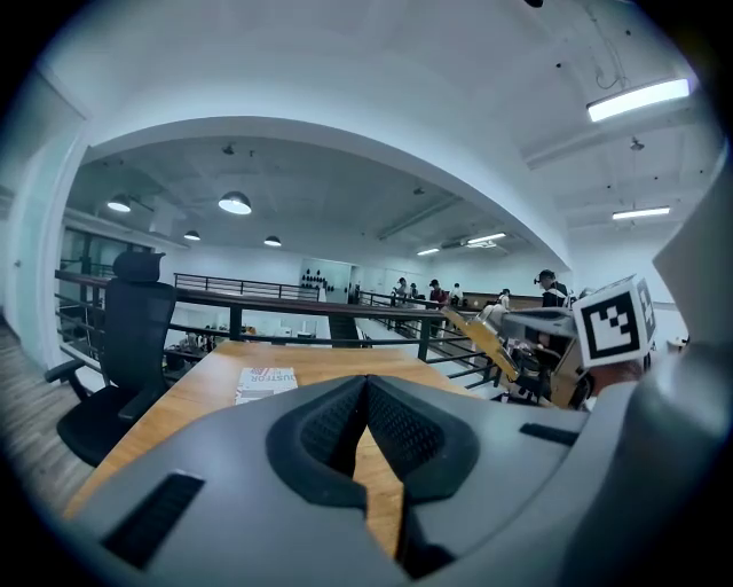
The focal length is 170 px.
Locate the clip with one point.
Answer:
(486, 339)

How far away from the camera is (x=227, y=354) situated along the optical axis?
2.048 feet

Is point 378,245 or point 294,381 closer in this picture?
point 294,381

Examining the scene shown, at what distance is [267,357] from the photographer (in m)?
0.701

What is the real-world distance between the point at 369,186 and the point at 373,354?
4299mm

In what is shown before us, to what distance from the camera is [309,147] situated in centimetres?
266.8

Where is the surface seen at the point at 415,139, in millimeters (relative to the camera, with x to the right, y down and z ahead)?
(411, -1335, 1202)

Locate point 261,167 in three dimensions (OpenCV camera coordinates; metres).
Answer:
(-2.418, -2.831, 3.100)

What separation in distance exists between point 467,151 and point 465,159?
0.166m

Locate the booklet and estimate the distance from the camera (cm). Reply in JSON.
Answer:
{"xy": [263, 383], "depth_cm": 44.4}

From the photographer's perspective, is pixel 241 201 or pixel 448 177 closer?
pixel 448 177

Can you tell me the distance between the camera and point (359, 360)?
2.810ft

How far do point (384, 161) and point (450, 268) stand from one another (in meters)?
6.766

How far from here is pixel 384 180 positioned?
147.37 inches

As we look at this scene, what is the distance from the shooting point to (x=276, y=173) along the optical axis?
3.393 m

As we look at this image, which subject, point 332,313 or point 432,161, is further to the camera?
point 432,161

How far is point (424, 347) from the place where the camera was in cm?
137.1

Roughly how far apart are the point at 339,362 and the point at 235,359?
0.470 m

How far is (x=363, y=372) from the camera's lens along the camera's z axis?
2.429 feet
